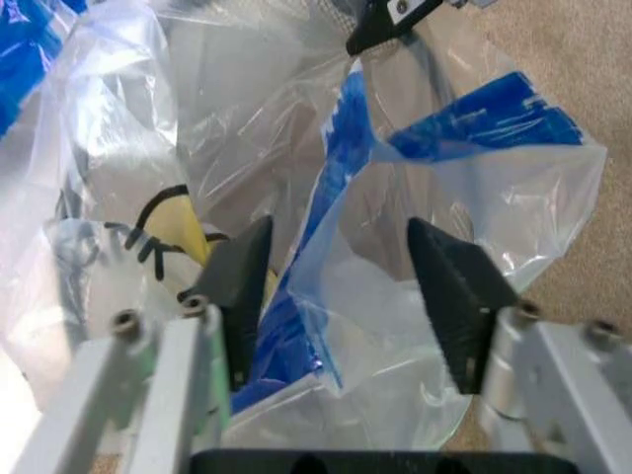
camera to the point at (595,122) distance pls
47.6 cm
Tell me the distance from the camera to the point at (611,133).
46.7 cm
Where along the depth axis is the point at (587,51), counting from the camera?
51.4 cm
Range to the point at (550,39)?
53.4 cm
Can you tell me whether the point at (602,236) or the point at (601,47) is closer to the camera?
the point at (602,236)
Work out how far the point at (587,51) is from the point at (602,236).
24.6 cm
